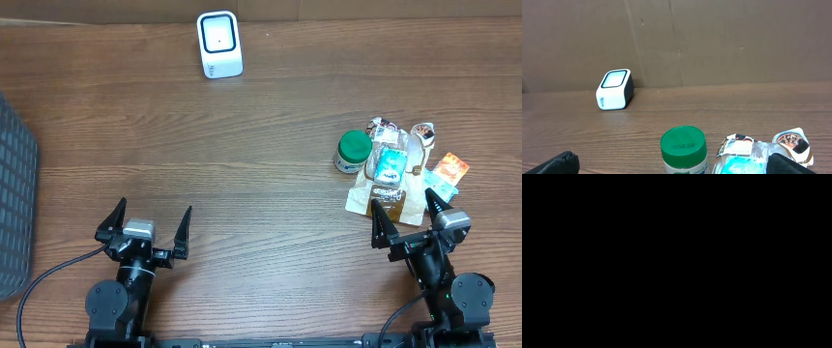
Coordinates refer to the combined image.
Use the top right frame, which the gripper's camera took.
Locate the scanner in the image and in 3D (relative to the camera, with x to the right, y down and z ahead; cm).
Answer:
(614,89), at (-18.1, 0.7, 55.8)

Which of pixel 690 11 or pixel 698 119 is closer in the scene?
pixel 698 119

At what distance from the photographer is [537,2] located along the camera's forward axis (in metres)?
0.678

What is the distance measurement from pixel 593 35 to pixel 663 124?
435 mm

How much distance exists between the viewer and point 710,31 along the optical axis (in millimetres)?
569

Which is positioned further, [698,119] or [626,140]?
[698,119]

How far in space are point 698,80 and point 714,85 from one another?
5.5 cm

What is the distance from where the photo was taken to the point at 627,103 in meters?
0.600

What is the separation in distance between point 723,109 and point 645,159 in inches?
9.19

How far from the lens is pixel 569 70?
0.775m

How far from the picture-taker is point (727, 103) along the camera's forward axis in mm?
505

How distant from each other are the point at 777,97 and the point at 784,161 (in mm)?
466

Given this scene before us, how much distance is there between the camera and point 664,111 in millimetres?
517

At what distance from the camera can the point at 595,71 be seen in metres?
0.741

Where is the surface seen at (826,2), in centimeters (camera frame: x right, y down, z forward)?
(37.1, -21.0, 47.4)

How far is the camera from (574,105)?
65.5 cm

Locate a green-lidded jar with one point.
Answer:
[684, 159]

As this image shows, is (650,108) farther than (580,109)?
No

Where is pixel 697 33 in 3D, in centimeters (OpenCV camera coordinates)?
(6.3, -16.3, 58.0)
